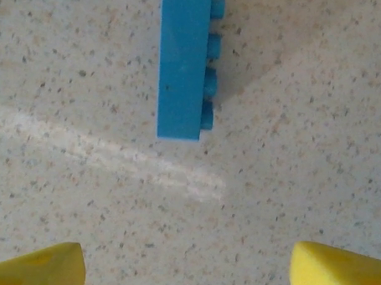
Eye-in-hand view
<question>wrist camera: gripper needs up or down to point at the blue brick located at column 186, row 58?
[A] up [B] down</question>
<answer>[A]</answer>
